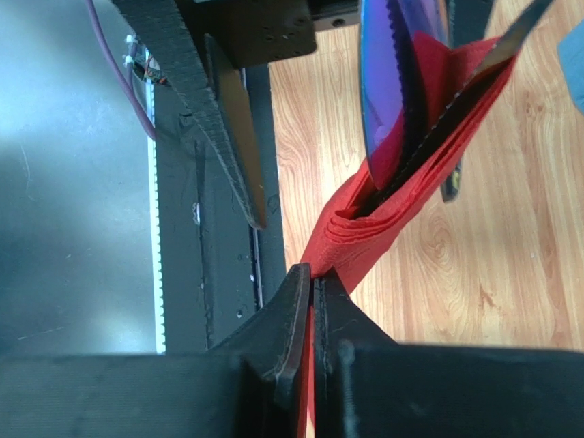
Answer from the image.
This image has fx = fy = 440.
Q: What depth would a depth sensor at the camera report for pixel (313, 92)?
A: roughly 506 mm
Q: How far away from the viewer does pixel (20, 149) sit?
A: roughly 634 mm
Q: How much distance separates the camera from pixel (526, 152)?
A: roughly 425 mm
